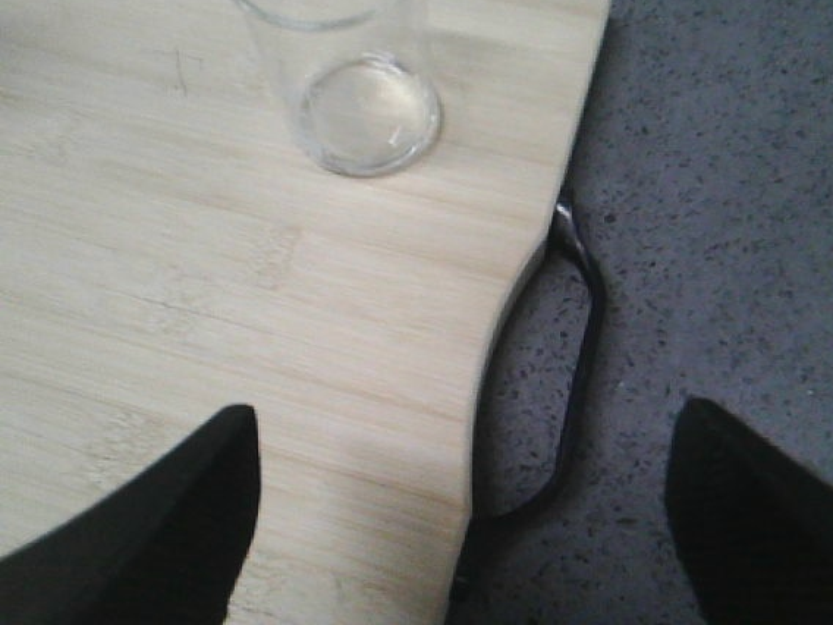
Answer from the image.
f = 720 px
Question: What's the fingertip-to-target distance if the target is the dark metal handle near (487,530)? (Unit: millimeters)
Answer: From the fingertips, the distance to the dark metal handle near (487,530) comes to 61 mm.

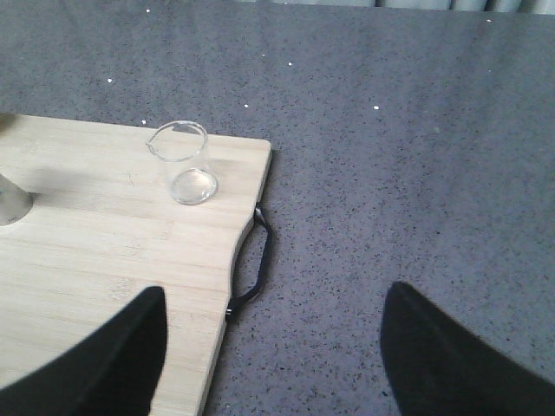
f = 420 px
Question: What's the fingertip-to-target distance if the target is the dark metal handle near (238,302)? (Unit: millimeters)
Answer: From the fingertips, the distance to the dark metal handle near (238,302) comes to 219 mm.

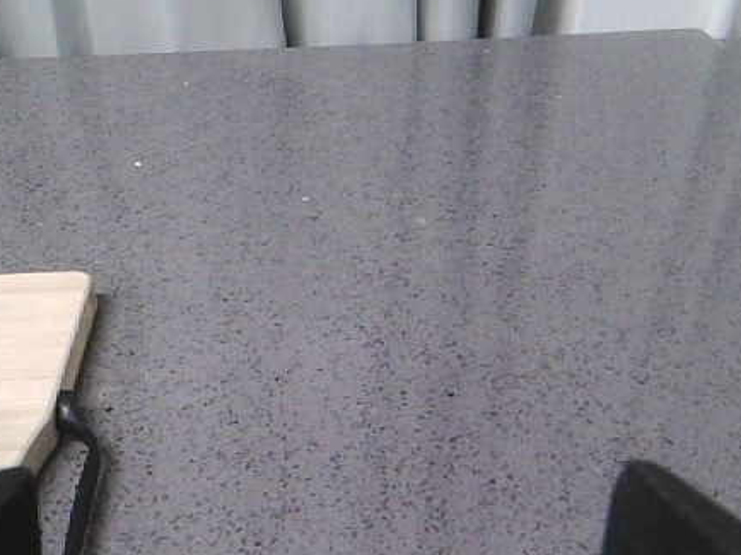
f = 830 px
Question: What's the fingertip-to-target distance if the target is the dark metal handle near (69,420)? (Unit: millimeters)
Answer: From the fingertips, the distance to the dark metal handle near (69,420) comes to 249 mm.

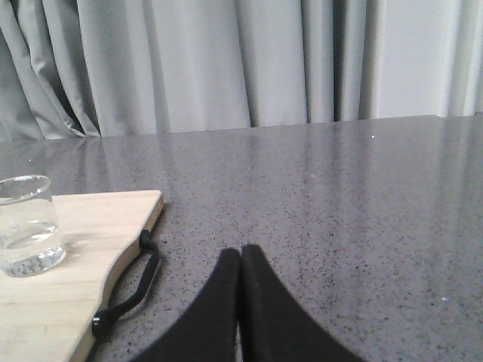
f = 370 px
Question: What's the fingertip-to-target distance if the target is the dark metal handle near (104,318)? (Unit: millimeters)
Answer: From the fingertips, the distance to the dark metal handle near (104,318) comes to 150 mm.

